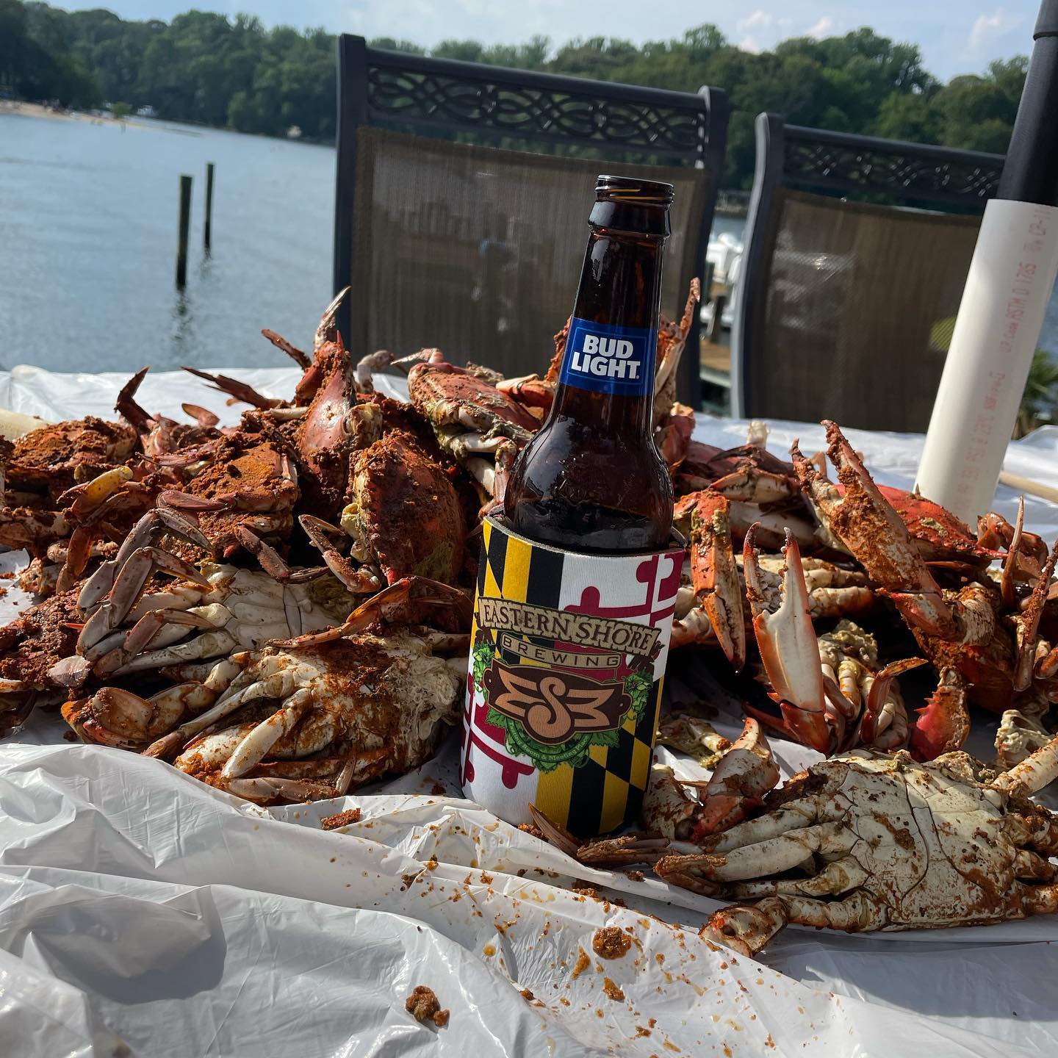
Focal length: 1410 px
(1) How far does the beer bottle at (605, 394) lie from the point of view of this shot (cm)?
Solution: 56.5 cm
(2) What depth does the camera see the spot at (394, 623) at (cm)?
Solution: 67.1 cm
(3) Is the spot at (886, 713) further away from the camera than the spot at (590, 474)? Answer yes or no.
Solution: yes
